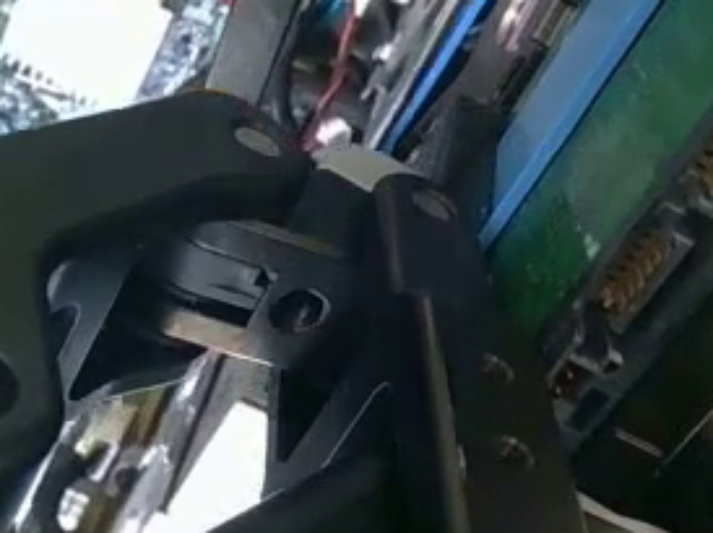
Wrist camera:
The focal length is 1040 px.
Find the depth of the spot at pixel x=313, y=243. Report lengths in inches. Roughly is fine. ~4 in
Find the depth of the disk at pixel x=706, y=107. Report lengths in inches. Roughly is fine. ~4 in
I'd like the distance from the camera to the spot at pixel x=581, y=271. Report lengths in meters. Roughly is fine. ~0.11 m
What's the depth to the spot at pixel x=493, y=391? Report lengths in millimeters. ~91 mm
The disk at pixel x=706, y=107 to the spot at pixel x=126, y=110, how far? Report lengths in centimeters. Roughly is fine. ~6 cm
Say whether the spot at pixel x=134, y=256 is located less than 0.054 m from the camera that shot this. no
